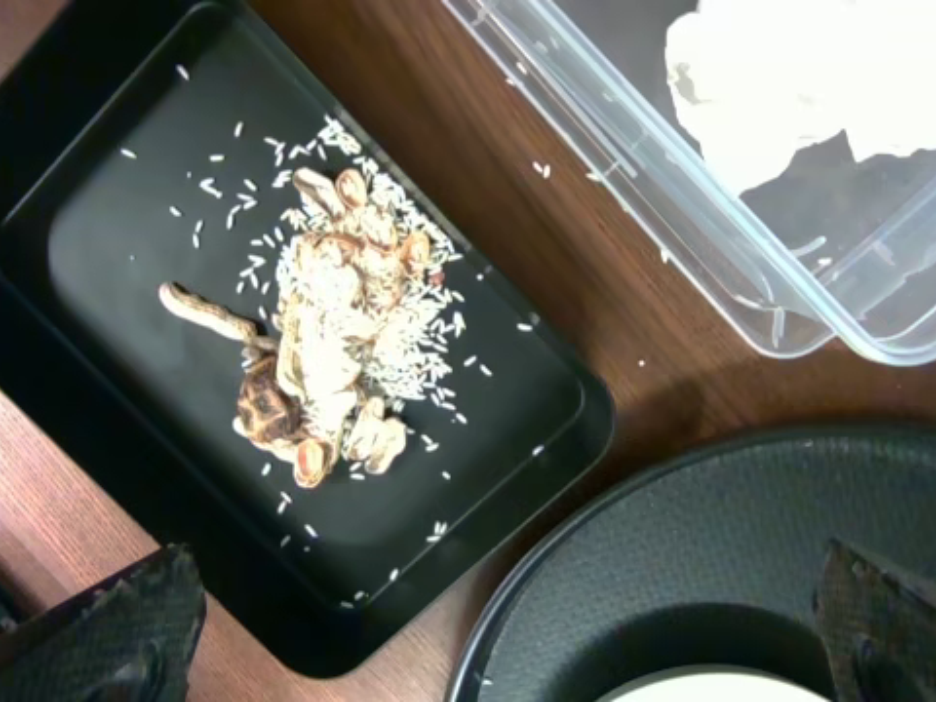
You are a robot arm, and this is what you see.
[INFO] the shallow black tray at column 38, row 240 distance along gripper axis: 213 mm
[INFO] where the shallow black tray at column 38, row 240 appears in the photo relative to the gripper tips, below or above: above
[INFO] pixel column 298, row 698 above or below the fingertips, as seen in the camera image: below
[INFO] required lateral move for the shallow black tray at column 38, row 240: left
